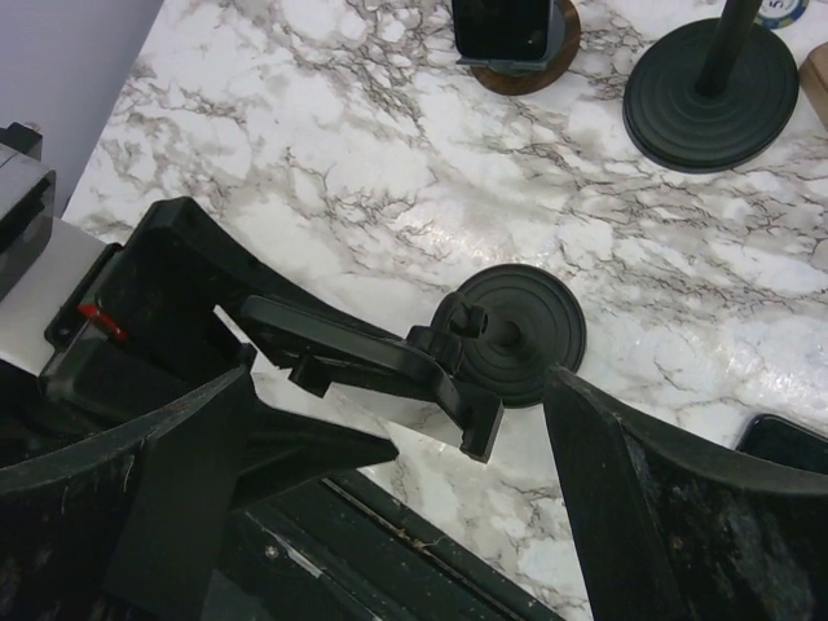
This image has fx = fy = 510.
- Gripper shoves the dark phone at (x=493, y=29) sideways, camera view: which way does it go, right or left? Answer in JSON.
- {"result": "right"}
- If the phone stand at (x=712, y=93) gets towed away from the middle of the image, which side goes first, right or left? Answer in JSON.
- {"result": "right"}
